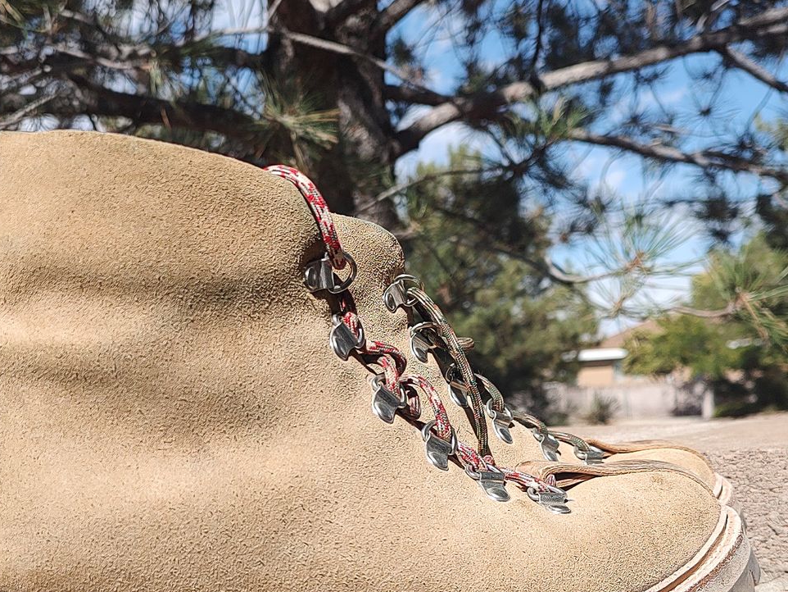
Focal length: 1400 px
Q: The red and white shoelace or the spot at pixel (x=64, y=494): which one is farther away from the camera?
A: the red and white shoelace
Q: How far away from the viewer does the tan suede boot seen at (x=226, y=474) sit?
A: 0.476 metres
Q: What's the z-distance of the spot at pixel (x=106, y=380) from the camera?
A: 0.465 metres
Q: More than 0.6 metres between the camera and the spot at pixel (x=104, y=392)?
A: nope
Q: distance from camera to the spot at pixel (x=450, y=501)?
A: 0.508 metres
Q: Tell me the distance between the red and white shoelace seen at (x=396, y=362) and the tan suede boot seen at (x=226, y=474).
A: 0.093 metres
